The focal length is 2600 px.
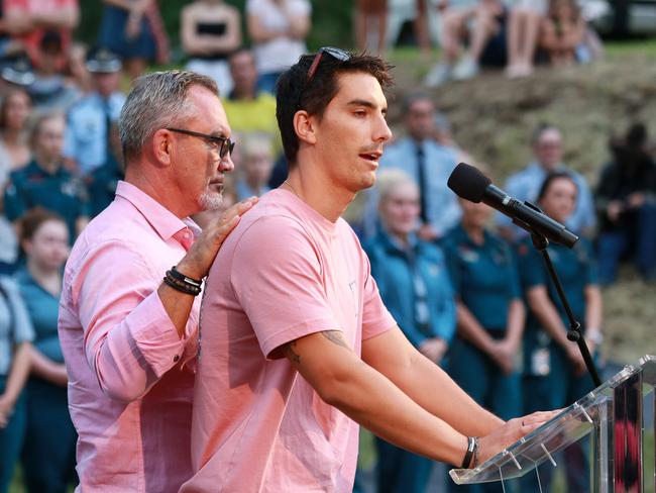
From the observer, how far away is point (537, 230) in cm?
713

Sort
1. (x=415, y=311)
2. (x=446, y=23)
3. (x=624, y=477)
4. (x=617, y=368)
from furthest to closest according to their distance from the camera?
(x=446, y=23) > (x=617, y=368) > (x=415, y=311) > (x=624, y=477)

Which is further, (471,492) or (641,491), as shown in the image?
(471,492)

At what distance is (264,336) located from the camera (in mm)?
6723

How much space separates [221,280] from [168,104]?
118 centimetres

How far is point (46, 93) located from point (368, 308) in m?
15.7

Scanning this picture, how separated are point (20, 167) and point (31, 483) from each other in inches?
152

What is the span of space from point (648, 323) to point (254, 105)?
4.44m

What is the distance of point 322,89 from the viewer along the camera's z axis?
285 inches

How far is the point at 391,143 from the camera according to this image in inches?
894

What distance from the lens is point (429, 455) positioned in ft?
22.4

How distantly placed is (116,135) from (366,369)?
40.7 ft

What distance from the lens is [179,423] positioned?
7.73m

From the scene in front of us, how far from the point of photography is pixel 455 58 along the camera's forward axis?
3131 centimetres

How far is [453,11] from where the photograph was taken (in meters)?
31.2

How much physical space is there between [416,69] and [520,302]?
1536 centimetres

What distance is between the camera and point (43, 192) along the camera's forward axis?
17.9 m

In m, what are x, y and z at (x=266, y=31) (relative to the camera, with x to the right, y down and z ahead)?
(-0.60, -2.10, 25.47)

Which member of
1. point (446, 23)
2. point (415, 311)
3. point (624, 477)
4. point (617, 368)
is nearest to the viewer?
point (624, 477)

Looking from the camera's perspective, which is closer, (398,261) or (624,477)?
(624,477)

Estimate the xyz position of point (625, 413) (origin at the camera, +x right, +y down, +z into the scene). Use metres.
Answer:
(0.79, 0.45, 6.95)

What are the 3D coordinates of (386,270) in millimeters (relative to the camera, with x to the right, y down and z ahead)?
(360, 147, 16141)

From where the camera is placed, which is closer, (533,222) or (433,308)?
(533,222)
